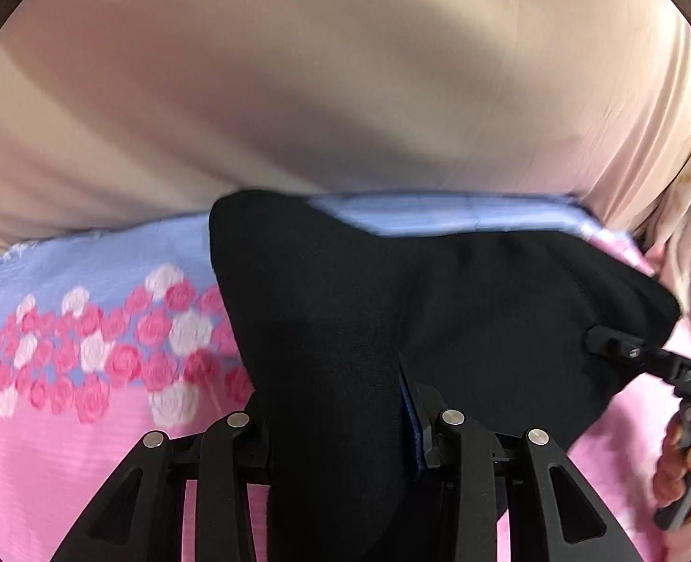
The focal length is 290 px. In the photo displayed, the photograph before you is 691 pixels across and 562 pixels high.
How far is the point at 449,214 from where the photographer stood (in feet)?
0.964

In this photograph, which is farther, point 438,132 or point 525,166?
point 525,166

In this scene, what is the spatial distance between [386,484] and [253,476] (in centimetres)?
3.8

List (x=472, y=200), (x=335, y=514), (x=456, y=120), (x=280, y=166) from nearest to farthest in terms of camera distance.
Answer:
(x=335, y=514) < (x=456, y=120) < (x=280, y=166) < (x=472, y=200)

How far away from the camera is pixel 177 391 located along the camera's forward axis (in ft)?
0.466

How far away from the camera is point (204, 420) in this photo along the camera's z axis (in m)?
0.133

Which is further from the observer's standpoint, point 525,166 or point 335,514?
point 525,166

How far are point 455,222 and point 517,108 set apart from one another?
145 millimetres

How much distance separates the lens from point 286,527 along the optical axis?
59 mm

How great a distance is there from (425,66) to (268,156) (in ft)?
0.436

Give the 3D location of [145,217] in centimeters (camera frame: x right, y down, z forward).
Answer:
(-19.8, -6.4, 23.3)

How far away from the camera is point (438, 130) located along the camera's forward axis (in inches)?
7.20

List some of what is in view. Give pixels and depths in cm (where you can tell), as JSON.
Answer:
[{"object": "pink bedspread", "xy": [85, 468]}, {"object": "rose band", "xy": [108, 351]}, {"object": "bed spread", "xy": [85, 445]}, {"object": "beige curtain", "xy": [297, 92], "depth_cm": 14.7}]

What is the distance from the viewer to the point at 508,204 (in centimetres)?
32.8

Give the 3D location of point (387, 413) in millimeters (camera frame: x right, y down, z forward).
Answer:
(13, 41, 84)

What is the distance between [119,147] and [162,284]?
0.121m

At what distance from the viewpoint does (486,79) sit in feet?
0.457

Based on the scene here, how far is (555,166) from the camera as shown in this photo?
0.242 meters
